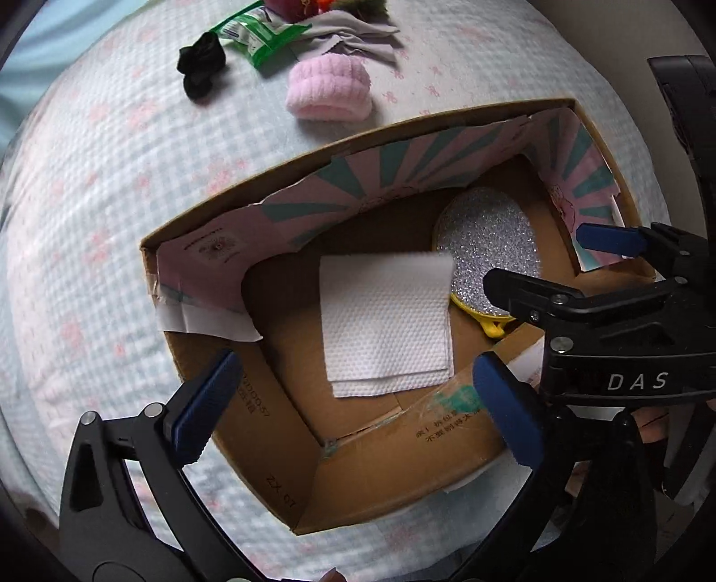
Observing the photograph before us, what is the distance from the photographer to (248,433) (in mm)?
120

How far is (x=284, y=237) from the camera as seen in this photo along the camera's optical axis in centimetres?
16.7

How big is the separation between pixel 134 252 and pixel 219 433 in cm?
19.6

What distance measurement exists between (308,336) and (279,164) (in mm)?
126

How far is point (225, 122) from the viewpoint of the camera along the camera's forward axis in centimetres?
21.2

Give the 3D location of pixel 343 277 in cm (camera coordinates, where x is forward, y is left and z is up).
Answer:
(19.9, 1.1, -0.3)

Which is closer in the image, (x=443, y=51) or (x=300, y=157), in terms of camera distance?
(x=300, y=157)

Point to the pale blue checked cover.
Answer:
(90, 188)

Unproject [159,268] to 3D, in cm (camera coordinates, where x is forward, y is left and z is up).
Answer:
(10.9, 9.7, 0.3)

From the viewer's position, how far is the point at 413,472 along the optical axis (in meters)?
0.12

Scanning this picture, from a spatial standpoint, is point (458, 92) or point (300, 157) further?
point (458, 92)

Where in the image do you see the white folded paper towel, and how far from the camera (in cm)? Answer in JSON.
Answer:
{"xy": [385, 322], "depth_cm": 19.8}

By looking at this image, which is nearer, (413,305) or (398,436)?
(398,436)

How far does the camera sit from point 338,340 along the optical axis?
0.639 ft

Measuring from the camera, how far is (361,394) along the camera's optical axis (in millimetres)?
193

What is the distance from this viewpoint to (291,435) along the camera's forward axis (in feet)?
0.51

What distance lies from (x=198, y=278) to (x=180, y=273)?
1.7 cm

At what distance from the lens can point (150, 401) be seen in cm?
18.2

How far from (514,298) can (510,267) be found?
11.7 cm
